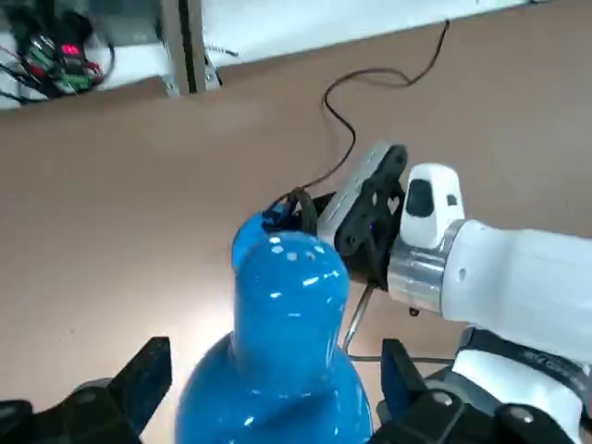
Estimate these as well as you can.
Exercise: find the lateral displacement from the fingertips to the lampshade seen at (281, 370). In millimetres, please. Roughly is fine. Leave out the unit. Use signs: + is right.
=> 3
Work out how far the lampshade seen at (281, 370) is from the camera's viewpoint. In millimetres, please. Roughly is fine. Leave out the unit.
=> 124
